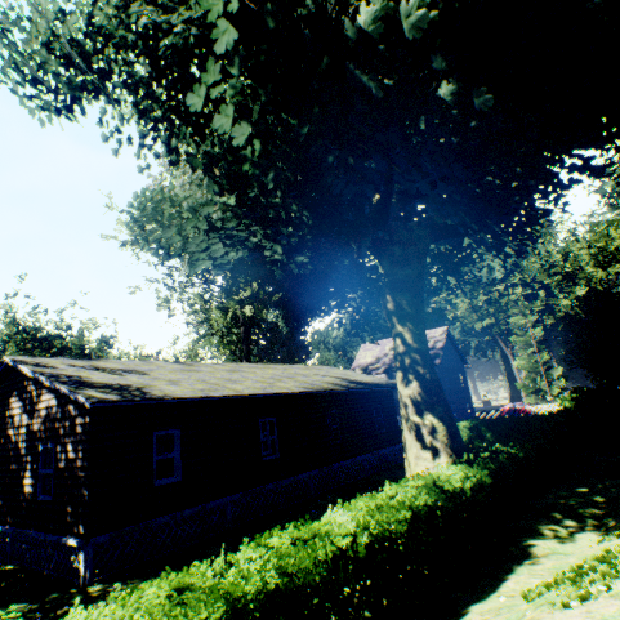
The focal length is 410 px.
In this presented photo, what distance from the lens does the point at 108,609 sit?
15.5 ft

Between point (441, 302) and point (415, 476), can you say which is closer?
point (415, 476)

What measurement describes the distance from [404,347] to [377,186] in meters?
5.98

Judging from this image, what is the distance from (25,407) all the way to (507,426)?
2672cm

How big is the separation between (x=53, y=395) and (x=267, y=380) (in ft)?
28.6

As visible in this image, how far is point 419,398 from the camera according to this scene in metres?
15.1

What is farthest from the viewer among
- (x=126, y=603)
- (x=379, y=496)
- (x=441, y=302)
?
(x=441, y=302)

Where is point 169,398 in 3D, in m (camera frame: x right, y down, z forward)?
(-4.26, 2.66, 12.34)

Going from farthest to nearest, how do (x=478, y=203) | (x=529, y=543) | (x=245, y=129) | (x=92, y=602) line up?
(x=478, y=203) > (x=529, y=543) > (x=92, y=602) > (x=245, y=129)

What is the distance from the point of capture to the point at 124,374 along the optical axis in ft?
48.4

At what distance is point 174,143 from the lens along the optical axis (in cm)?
1181

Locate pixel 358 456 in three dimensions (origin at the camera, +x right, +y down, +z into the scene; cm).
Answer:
(249, 765, 2244)

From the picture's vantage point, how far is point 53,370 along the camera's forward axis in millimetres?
13339

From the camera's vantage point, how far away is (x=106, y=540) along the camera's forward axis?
11.3 m

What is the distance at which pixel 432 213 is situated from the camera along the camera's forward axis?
30.3 feet

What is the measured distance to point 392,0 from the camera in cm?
964

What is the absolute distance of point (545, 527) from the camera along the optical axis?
36.8ft

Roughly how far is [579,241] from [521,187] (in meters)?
37.9

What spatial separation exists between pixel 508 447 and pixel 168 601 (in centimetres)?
1267

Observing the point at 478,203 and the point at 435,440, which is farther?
the point at 435,440

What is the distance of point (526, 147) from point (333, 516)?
9.55 m

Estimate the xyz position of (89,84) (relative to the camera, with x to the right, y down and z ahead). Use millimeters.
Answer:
(-5983, -6119, 10402)

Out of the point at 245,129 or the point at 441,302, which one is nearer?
the point at 245,129
